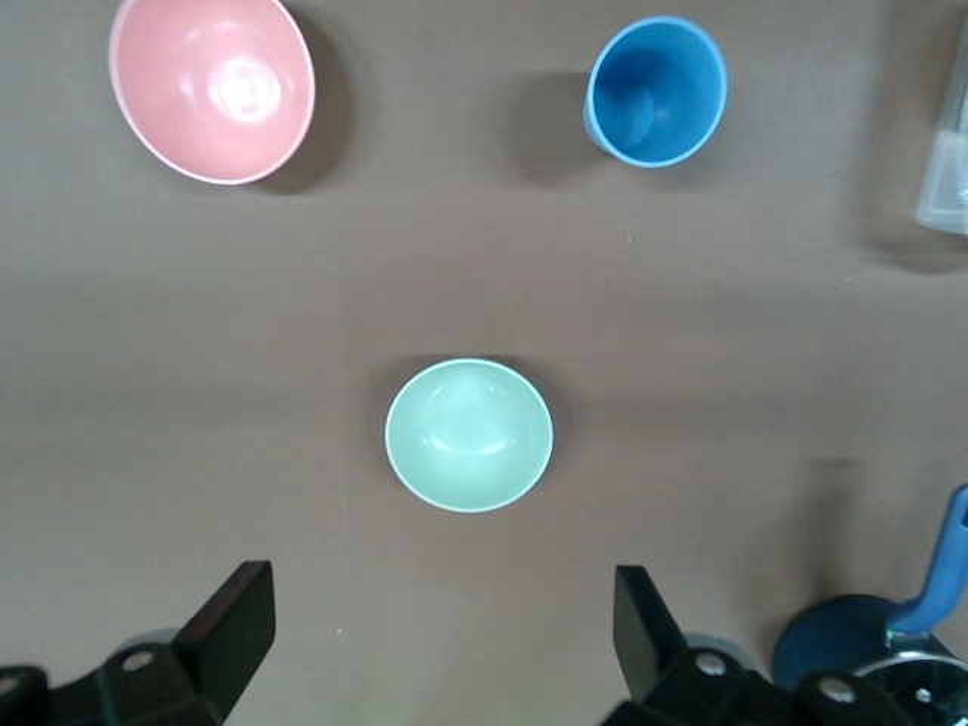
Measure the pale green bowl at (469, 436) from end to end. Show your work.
Physical size ≈ 14.0 cm
Endpoints: (384, 435), (552, 435)
Size in pixels = 552 − 384 = 168 px
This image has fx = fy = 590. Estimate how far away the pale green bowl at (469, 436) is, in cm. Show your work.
Distance from the camera = focal length × physical size / size in pixels = 590 × 14.0 / 168 = 49.2 cm
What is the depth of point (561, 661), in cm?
60.7
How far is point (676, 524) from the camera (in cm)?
55.7
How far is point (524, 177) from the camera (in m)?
0.462
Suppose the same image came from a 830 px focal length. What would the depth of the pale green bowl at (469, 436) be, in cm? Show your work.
Distance from the camera = focal length × physical size / size in pixels = 830 × 14.0 / 168 = 69.2 cm
